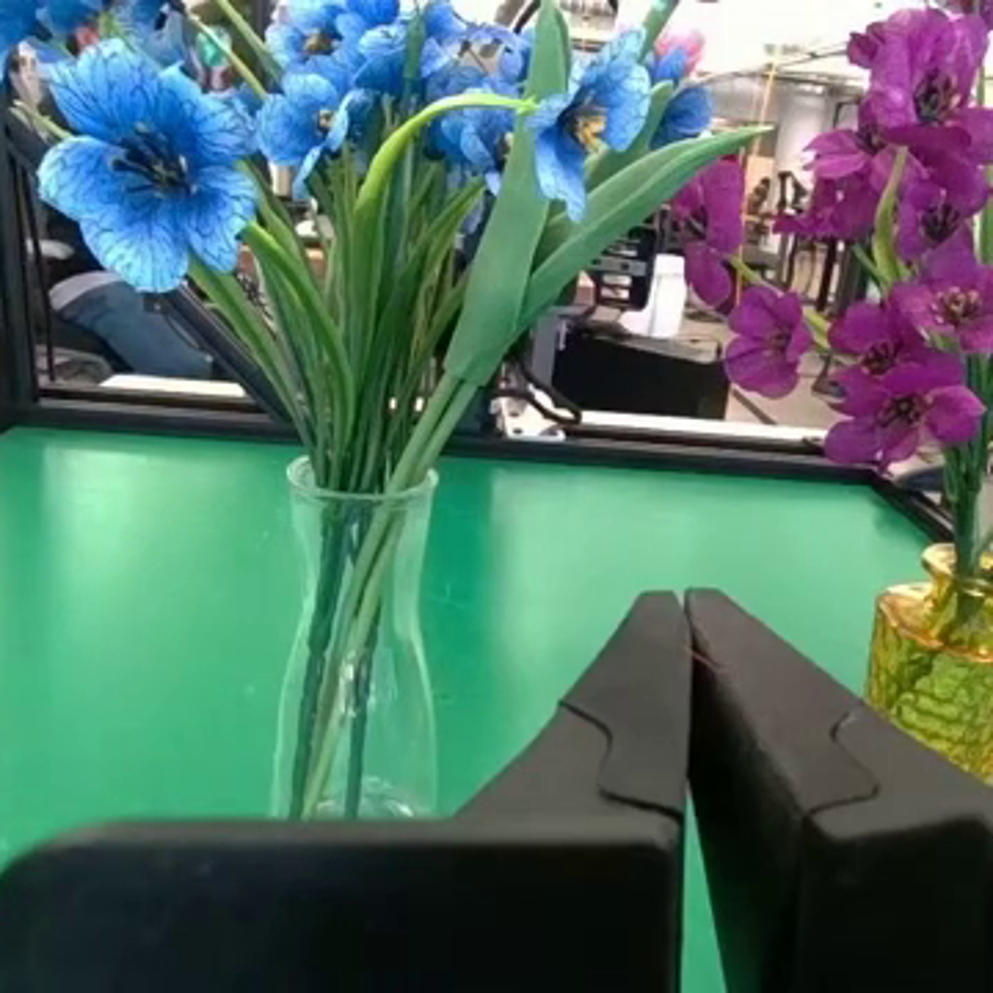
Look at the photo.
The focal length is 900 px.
I'd like the real length of the magenta flower at 770,343, please. (Unit: mm) Digits only. 29
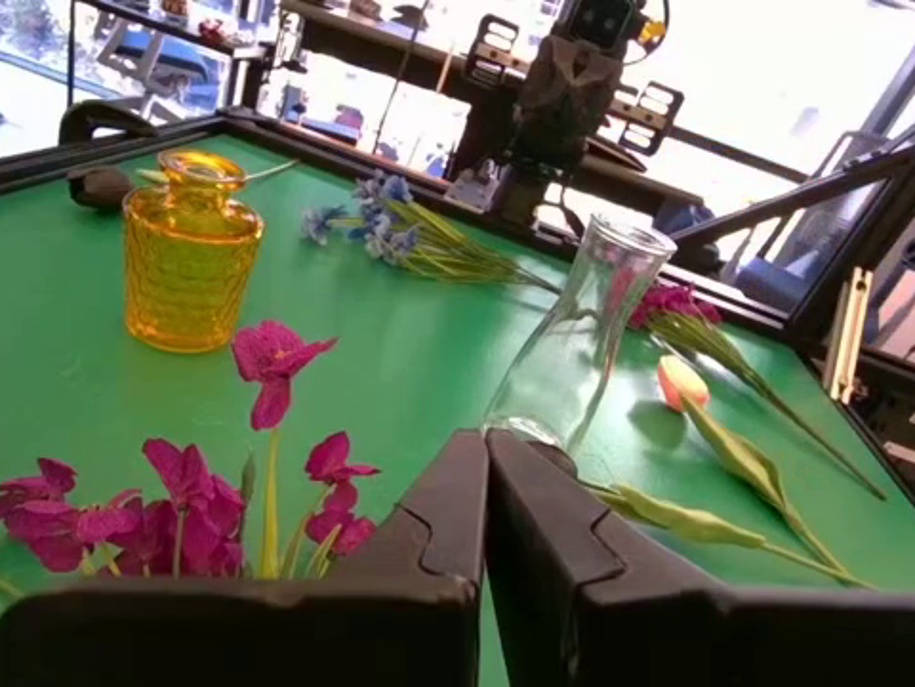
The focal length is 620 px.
I'd like the real length of the yellow vase, please. (Unit: mm) Digits only. 111
